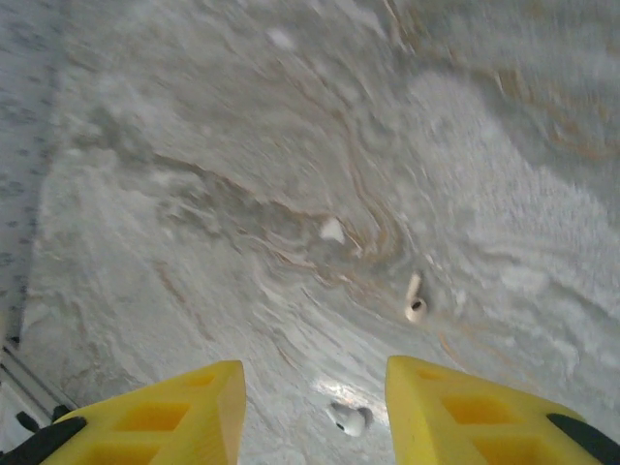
Relative to the gripper's fingertips, the white earbud at (x=350, y=420) is positioned 1.0 in to the right, 6.5 in down and 4.4 in forward.
